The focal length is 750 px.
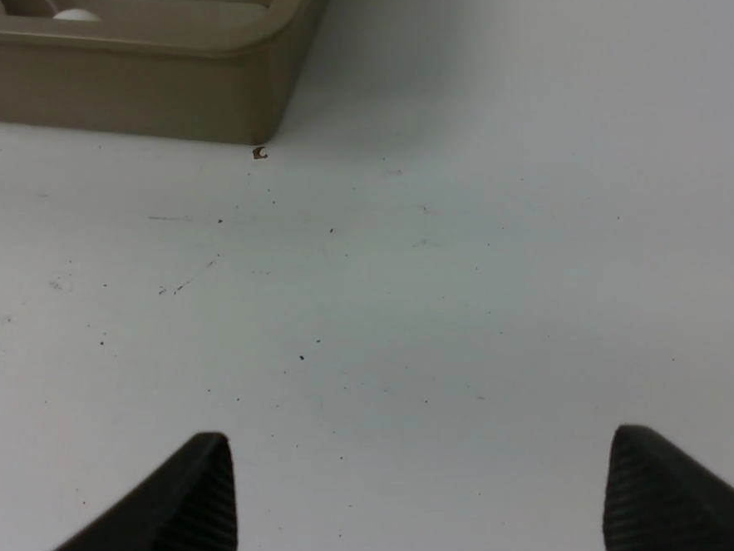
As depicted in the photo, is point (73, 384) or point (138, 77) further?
point (138, 77)

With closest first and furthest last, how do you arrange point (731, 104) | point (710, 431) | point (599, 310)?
point (710, 431) < point (599, 310) < point (731, 104)

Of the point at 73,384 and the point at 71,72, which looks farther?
the point at 71,72

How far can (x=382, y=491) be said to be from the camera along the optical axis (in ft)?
1.00

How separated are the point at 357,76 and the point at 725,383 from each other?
0.908 ft

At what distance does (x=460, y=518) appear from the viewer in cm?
29.6

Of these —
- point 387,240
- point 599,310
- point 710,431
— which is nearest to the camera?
point 710,431

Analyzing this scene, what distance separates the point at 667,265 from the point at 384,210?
14.5cm

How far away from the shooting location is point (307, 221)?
400 mm

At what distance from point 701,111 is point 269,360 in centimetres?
27.8

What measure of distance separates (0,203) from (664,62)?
393 mm

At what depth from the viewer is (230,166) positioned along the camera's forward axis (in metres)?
0.43

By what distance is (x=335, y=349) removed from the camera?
35.0 centimetres

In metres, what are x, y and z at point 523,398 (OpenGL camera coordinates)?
(0.068, -0.054, -0.326)

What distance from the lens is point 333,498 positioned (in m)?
0.31

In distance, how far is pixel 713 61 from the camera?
0.45m

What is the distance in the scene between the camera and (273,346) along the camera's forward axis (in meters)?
0.35

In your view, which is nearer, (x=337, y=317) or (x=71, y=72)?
(x=337, y=317)

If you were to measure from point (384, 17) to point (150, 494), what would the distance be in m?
0.46

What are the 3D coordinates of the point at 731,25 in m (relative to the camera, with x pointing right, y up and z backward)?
(0.227, 0.156, -0.468)

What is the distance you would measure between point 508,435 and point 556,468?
2.3cm

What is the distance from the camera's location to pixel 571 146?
416 mm

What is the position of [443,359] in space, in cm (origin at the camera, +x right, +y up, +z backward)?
(3.5, -3.8, -34.1)
